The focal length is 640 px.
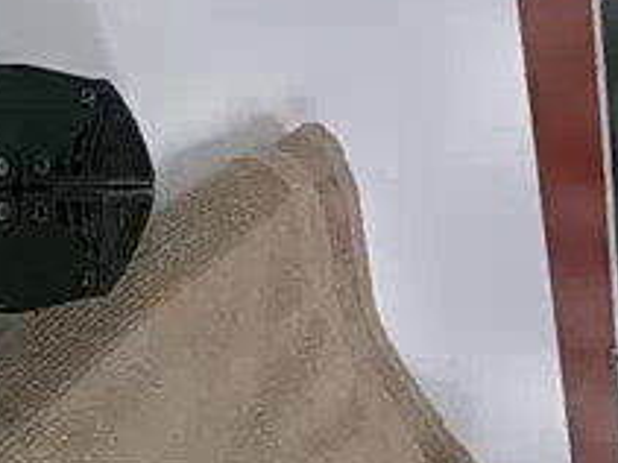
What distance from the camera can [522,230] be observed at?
466 mm

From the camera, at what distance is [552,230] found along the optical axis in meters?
2.564

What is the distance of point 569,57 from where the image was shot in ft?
8.273

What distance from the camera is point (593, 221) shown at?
2.901 metres

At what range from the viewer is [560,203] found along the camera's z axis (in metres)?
2.611

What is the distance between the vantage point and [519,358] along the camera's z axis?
489 millimetres
